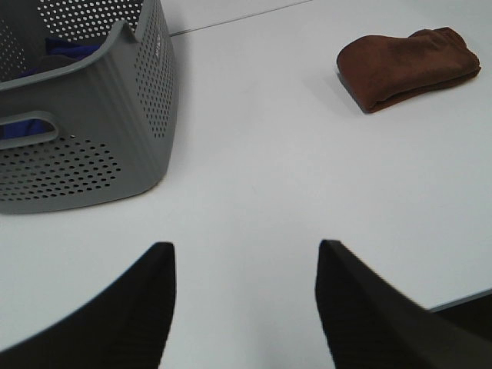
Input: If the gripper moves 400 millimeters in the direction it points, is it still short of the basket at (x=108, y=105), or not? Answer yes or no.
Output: No
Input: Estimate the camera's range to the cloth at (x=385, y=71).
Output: 488 millimeters
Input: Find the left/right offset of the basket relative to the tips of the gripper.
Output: Left by 123 millimeters
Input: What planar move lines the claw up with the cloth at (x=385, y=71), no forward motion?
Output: Right by 186 millimeters and up by 15 millimeters
